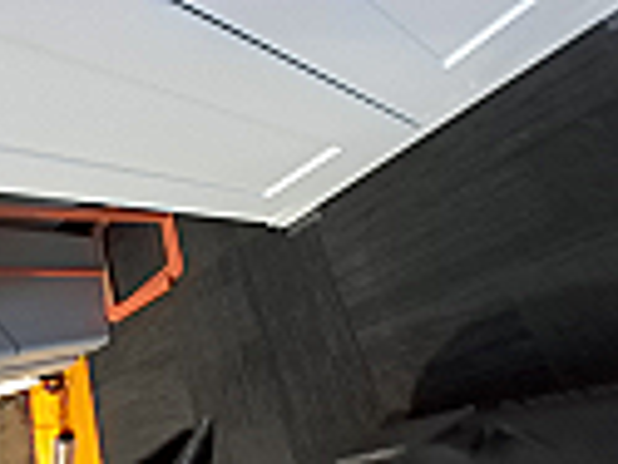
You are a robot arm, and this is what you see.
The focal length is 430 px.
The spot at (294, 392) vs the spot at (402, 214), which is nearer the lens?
The spot at (402, 214)

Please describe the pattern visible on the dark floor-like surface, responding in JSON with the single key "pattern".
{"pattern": "faint linear streaks"}

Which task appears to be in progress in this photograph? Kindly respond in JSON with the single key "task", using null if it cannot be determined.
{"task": null}

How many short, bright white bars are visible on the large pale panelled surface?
Two bars

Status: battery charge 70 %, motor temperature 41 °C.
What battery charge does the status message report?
The reported battery charge is 70 %.

